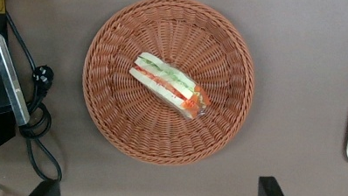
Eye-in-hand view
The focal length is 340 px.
How deep is the sandwich at (170, 87) relative to the fingertips, in the gripper's pointing direction? [centimetres]
=> 41.3 cm
Quick one: is the sandwich at (170, 87) leftward of the tool tip? Write 1 for yes and 0 for no.
=> 1
